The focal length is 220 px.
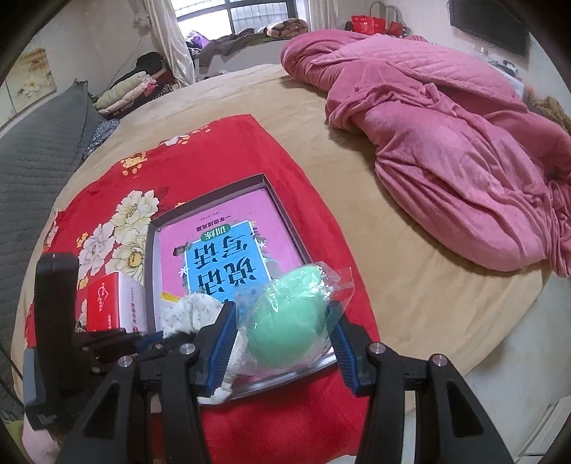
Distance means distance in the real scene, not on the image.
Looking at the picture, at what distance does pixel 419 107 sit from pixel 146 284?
522 millimetres

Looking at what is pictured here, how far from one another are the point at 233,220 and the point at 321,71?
0.654 meters

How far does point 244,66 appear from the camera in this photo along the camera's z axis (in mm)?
1958

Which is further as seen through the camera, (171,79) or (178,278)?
(171,79)

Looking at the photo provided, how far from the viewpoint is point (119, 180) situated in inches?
19.19

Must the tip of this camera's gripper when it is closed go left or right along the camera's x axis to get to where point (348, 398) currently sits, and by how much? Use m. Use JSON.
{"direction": "right", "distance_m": 0.068}

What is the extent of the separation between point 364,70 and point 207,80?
4.260 ft

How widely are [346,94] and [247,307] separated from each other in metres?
0.529

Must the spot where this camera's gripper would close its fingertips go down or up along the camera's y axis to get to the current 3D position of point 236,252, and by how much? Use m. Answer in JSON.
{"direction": "up", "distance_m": 0.032}

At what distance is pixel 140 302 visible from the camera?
24.2 cm

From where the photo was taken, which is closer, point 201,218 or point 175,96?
point 201,218

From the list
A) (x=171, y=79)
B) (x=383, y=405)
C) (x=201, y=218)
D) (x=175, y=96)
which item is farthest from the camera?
(x=171, y=79)

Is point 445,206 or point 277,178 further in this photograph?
point 277,178

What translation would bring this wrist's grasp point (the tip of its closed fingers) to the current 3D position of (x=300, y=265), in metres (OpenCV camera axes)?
(0.020, -0.015, 0.152)

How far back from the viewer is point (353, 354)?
7.4 cm

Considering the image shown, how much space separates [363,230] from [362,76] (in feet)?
1.405

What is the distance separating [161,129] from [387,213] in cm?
87.4

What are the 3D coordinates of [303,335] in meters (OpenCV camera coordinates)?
(0.010, 0.042, 0.100)

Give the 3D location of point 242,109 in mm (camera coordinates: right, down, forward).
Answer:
(-148, -499, 655)

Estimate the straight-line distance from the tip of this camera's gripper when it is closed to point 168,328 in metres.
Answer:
0.129

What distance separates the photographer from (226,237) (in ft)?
1.064

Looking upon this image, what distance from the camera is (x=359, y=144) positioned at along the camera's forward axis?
43.4cm

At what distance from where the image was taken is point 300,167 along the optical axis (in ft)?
1.279

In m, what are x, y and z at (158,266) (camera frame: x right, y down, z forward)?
(-0.202, 0.028, 0.314)

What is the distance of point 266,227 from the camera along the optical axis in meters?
0.322

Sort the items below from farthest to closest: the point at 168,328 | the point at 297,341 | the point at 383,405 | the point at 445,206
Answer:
1. the point at 445,206
2. the point at 168,328
3. the point at 297,341
4. the point at 383,405

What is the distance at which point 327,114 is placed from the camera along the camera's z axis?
1.635ft
